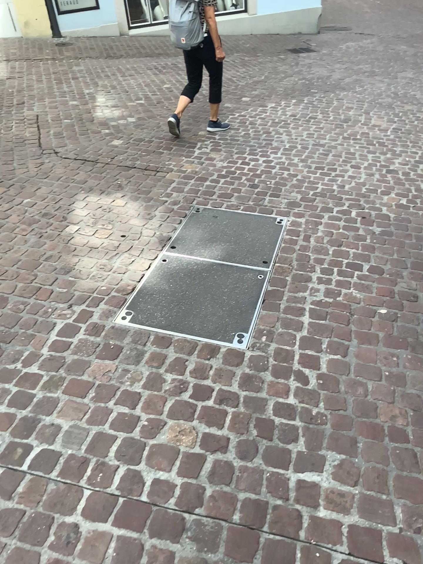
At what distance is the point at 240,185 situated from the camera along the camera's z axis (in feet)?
11.6

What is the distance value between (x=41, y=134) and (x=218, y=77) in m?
1.75

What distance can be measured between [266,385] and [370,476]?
0.51 metres

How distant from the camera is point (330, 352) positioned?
206 centimetres

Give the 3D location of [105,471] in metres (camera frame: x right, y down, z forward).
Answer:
(-0.35, 0.66, 1.58)

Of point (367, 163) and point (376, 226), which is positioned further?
point (367, 163)

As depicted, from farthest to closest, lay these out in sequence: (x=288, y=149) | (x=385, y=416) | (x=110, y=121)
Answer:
(x=110, y=121)
(x=288, y=149)
(x=385, y=416)

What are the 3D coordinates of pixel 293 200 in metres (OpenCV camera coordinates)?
(0.59, -0.54, 3.33)

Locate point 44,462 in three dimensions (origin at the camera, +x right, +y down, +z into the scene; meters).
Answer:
(-0.57, 0.64, 1.61)

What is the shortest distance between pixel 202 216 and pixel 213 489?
1.96 m

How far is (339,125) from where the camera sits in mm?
4746

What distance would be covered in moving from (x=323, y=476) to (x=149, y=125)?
395cm

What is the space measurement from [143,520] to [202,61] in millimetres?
3683

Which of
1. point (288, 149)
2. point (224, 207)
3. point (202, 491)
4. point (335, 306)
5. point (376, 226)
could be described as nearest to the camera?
point (202, 491)

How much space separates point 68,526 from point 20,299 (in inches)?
49.7

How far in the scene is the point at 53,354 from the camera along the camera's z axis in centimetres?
205

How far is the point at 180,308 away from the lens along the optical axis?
2322 millimetres

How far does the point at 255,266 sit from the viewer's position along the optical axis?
2635 millimetres

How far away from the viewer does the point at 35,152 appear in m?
4.05

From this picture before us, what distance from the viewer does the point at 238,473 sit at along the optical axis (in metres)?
1.57

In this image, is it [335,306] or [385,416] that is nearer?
[385,416]

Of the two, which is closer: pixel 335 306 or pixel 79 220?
pixel 335 306

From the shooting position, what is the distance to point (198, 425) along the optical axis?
5.71ft
